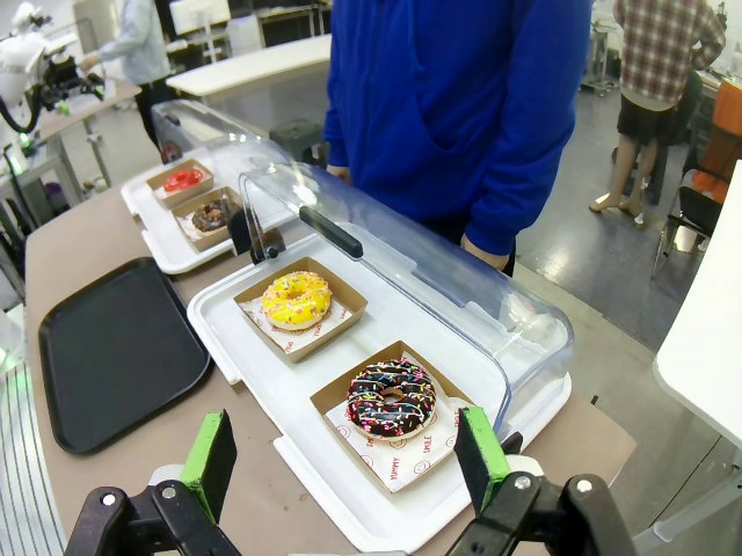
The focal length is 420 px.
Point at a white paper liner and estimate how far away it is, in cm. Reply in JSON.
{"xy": [398, 462], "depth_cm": 40.4}
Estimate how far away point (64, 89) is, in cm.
177.0
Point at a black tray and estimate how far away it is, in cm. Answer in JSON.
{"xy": [122, 350], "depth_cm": 54.2}
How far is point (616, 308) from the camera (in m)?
1.65
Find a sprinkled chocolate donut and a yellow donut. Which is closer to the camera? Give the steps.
Sprinkled chocolate donut: pixel (383, 419), depth ≈ 41.0 cm
Yellow donut: pixel (297, 300), depth ≈ 54.9 cm
Compare the depths: 41.0 < 54.9
Closer to the camera: sprinkled chocolate donut
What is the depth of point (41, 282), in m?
0.68
